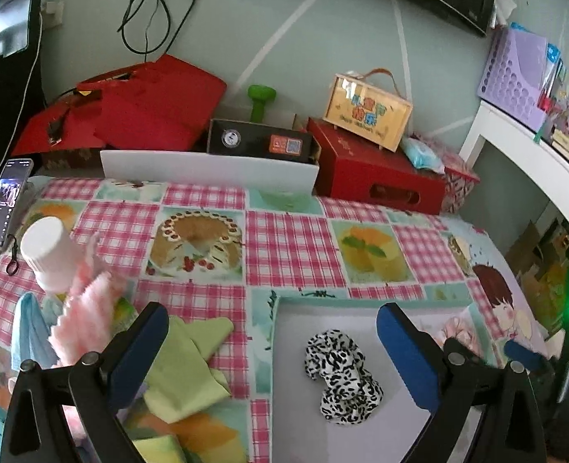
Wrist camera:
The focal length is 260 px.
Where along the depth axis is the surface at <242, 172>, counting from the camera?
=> 0.423 m
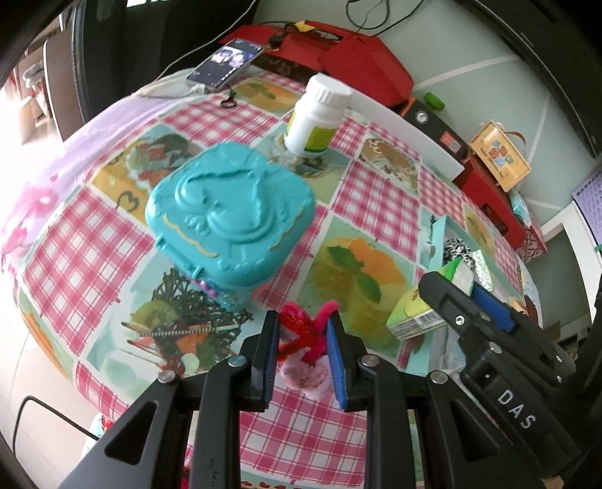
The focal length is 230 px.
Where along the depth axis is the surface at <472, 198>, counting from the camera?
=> 0.478 m
